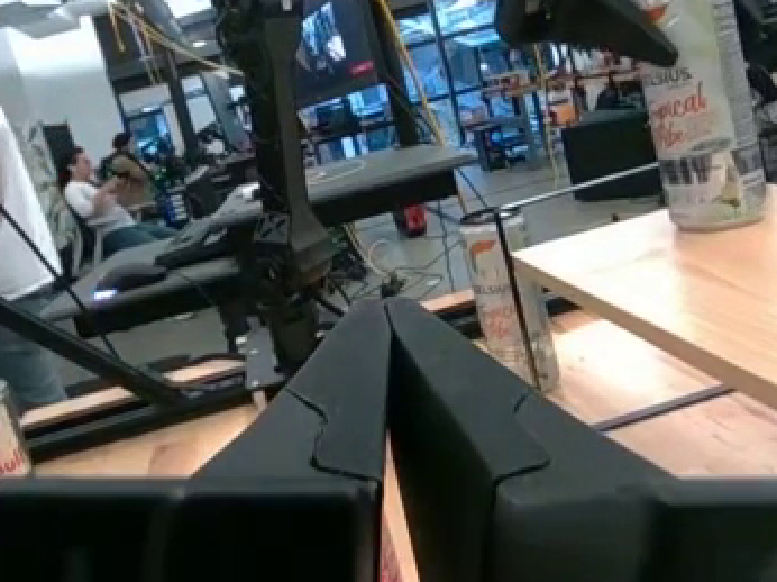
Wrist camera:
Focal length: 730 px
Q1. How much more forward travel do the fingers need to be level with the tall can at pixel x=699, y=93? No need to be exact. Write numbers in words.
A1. Thirty-three centimetres.

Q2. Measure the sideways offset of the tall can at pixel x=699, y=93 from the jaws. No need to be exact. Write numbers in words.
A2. Twenty-one centimetres right.

